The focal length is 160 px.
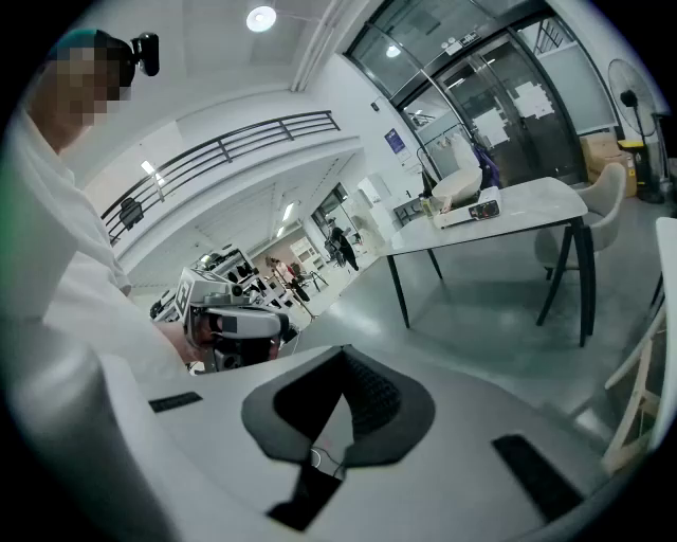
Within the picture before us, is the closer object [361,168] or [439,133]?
[439,133]

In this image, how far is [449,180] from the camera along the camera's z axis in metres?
0.78

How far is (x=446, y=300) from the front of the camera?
4.223ft

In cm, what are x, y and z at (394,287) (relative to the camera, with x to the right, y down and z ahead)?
(75.0, 25.8, 216.6)

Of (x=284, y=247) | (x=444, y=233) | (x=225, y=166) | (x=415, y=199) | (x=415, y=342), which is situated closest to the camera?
(x=444, y=233)

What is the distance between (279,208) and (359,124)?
3.04 m

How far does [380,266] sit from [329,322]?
1672 millimetres

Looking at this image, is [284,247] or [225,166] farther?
[284,247]

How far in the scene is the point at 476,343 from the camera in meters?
0.77

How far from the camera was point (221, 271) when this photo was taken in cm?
208.4

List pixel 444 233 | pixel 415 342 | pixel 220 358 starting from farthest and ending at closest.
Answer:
pixel 415 342
pixel 444 233
pixel 220 358

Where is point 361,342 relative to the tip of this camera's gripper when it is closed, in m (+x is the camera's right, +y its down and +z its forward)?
(0.218, 0.699, 1.434)

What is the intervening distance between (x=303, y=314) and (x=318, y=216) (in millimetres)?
3101

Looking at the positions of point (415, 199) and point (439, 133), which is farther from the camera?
point (415, 199)

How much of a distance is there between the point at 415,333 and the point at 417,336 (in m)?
0.03

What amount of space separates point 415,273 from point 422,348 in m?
1.25

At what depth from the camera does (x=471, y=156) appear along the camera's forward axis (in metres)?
1.72

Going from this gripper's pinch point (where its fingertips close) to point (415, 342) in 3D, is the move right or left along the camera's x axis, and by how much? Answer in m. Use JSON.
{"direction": "right", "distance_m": 0.597}

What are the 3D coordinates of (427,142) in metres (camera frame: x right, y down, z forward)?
(1.673, -2.431, 2.354)

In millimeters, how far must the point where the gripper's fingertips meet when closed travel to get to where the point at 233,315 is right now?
125

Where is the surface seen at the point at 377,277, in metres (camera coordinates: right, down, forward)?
(0.672, 0.162, 2.886)

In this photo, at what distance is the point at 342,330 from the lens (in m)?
1.97

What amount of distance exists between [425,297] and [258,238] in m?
4.78

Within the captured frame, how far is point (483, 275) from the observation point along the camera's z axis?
3.884 ft

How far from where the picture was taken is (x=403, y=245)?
0.93m

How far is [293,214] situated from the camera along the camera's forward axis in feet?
15.93

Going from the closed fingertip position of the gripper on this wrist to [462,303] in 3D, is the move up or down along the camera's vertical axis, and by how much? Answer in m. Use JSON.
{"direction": "down", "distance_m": 0.233}
